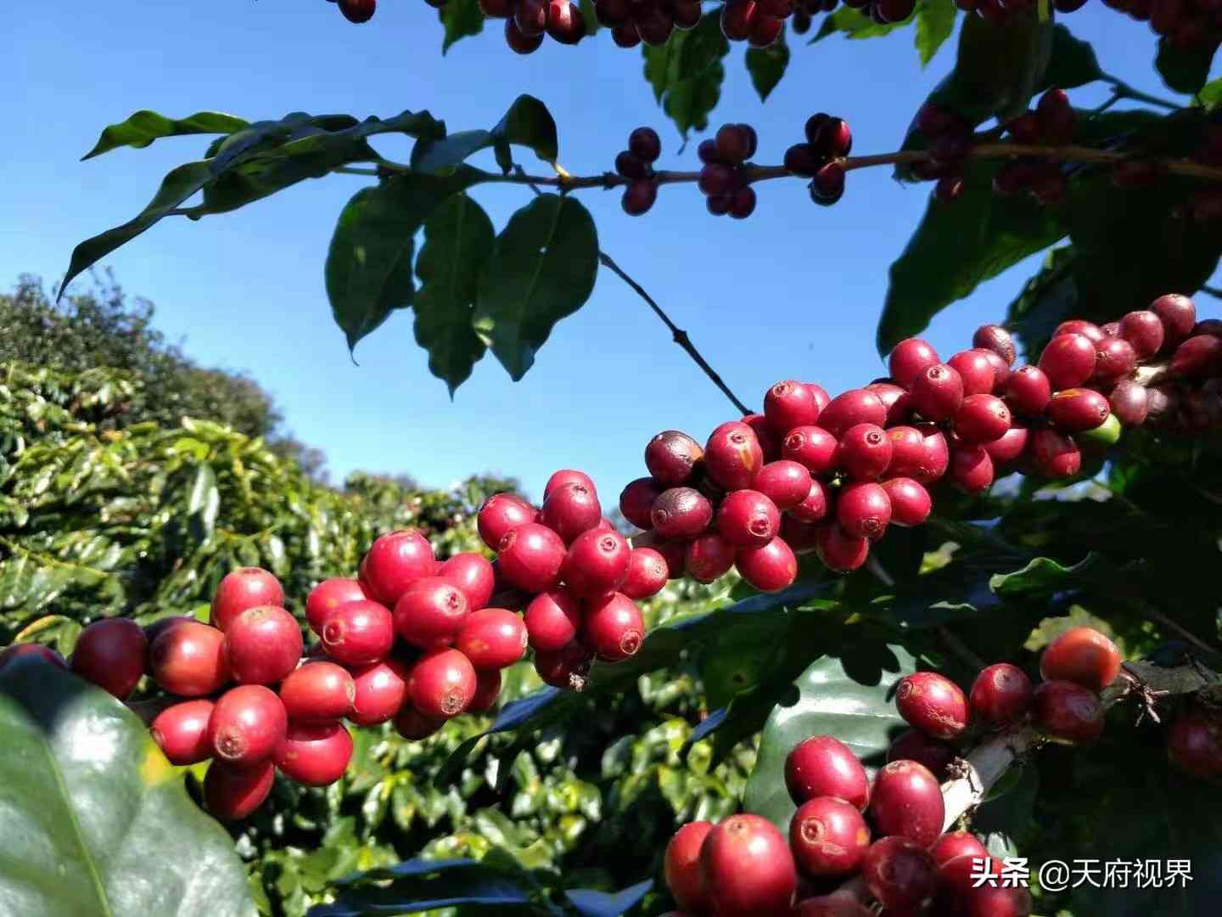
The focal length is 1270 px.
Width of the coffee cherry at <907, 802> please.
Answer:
Maybe 1.3 cm.
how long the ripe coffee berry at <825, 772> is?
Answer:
About 1.6 cm.
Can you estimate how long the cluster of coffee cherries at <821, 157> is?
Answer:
2.9 cm, roughly.
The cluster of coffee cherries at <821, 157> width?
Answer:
Around 1.9 cm, I'd say.
